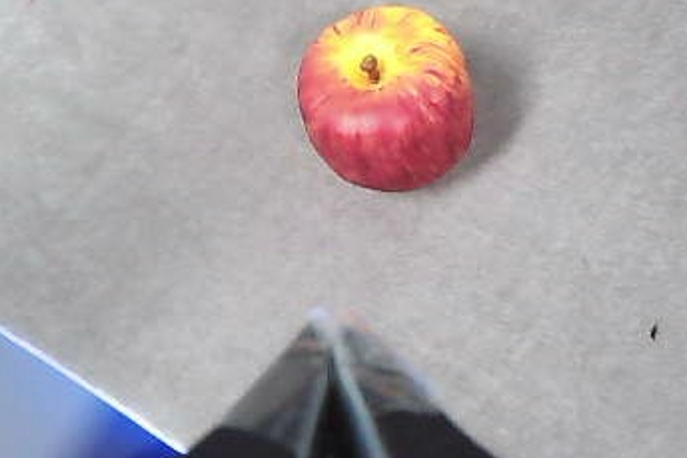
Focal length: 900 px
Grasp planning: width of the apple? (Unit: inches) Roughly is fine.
3

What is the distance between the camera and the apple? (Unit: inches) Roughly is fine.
13

